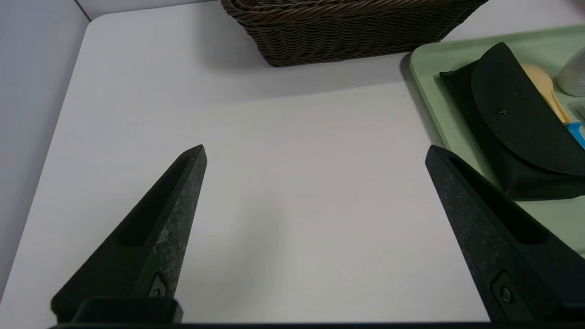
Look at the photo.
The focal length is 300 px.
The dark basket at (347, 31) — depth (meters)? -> 0.316 m
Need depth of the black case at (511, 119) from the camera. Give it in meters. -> 0.278 m
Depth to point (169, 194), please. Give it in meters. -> 0.088 m
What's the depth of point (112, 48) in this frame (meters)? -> 0.408 m
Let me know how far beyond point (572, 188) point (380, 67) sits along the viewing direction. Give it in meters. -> 0.109 m
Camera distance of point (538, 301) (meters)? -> 0.063 m
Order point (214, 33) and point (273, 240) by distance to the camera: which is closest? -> point (273, 240)
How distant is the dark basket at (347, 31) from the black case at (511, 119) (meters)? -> 0.184 m
